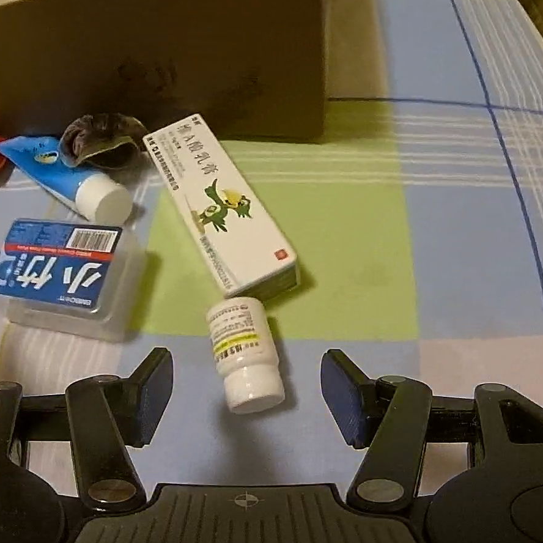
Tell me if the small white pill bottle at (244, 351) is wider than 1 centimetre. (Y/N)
Y
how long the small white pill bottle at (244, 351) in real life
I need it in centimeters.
5.2 centimetres
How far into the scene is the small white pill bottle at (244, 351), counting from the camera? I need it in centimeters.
19.1 centimetres
